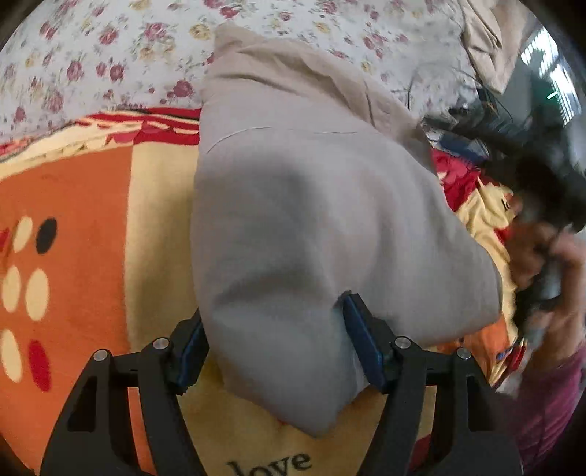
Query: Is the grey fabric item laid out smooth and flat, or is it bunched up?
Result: Bunched up, with folds
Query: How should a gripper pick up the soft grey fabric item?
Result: Pinch a fold gently and lift
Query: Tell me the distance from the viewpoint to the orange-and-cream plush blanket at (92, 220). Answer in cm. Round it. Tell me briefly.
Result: Close to 13 cm.
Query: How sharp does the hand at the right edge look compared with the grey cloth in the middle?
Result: The hand is blurry, while the grey cloth is fairly sharp.
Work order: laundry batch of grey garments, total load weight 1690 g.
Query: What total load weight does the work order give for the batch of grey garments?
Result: The work order gives a total load weight of 1690 g.
